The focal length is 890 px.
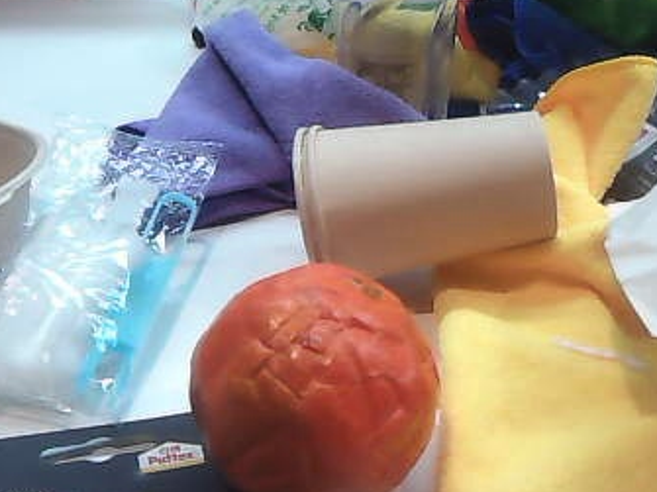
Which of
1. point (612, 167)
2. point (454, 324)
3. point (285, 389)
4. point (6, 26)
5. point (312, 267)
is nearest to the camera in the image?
point (285, 389)

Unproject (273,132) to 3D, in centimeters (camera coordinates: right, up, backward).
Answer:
(-2.8, 5.7, -44.5)

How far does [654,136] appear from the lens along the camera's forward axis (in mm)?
440

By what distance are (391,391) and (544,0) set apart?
33.1 centimetres

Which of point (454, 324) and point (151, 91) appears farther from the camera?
point (151, 91)

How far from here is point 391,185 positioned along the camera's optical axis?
13.68 inches

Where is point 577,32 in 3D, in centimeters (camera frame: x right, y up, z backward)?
(14.0, 12.0, -50.2)

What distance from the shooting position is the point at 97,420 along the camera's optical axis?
0.319m

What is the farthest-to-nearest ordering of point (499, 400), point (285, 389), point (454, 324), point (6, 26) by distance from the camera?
point (6, 26) > point (454, 324) > point (499, 400) > point (285, 389)

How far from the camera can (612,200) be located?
0.433m

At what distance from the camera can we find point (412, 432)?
25.8 centimetres

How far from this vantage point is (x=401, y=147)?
14.03 inches

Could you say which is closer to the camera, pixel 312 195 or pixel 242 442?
pixel 242 442

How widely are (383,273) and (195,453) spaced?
0.109 m

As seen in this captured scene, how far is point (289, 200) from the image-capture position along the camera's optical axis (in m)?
0.448

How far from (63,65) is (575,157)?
13.91 inches

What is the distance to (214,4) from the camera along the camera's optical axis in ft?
1.913

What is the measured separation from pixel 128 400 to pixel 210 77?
201 mm

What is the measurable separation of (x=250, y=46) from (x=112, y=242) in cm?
15.1

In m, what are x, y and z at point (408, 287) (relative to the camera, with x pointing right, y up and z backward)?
(0.035, -0.018, -0.387)

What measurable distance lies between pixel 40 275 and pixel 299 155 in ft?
0.361

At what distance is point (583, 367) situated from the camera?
1.092 feet
